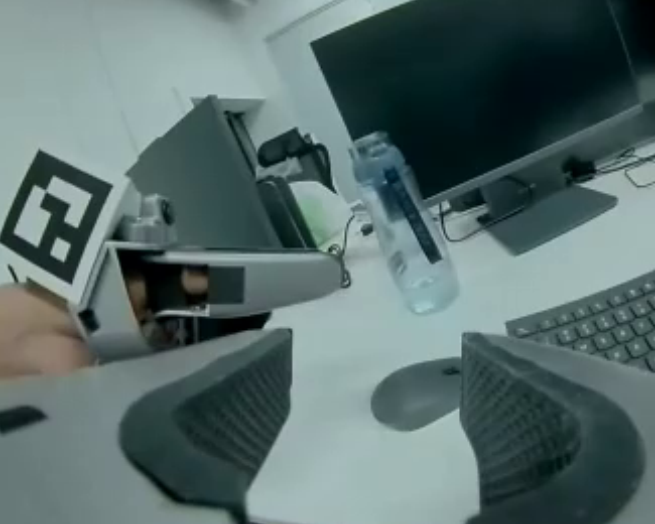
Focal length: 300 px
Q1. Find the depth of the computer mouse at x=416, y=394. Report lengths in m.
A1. About 0.290 m

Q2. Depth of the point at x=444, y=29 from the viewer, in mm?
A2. About 346 mm

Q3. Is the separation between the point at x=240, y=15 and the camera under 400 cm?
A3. Yes

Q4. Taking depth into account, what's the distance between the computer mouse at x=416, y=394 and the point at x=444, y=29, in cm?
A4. About 48.9 cm

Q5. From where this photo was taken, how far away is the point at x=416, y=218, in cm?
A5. About 35.1 cm

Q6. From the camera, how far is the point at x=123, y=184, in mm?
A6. About 136 mm

